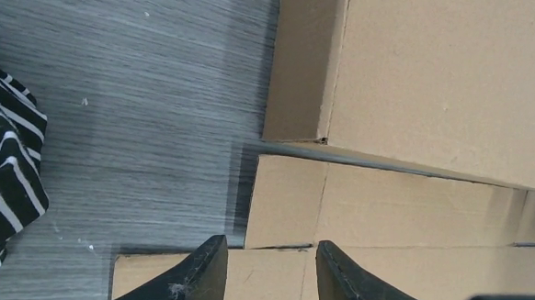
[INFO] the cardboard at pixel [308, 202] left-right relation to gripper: Right
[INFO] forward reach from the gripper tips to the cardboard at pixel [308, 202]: 2.8 inches
